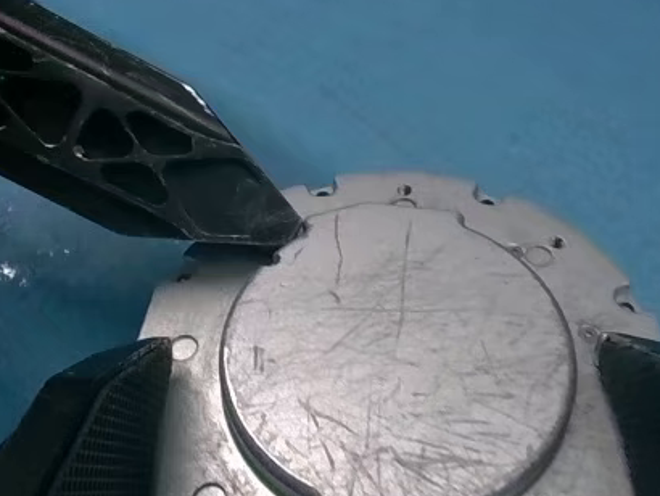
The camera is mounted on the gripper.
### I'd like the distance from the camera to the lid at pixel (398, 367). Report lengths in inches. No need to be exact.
4 inches

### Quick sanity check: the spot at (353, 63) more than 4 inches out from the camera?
yes

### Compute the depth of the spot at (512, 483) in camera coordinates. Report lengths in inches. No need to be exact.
3 inches

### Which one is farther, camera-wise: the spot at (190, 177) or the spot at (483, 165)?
the spot at (483, 165)

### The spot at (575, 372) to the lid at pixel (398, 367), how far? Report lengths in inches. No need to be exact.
1 inch

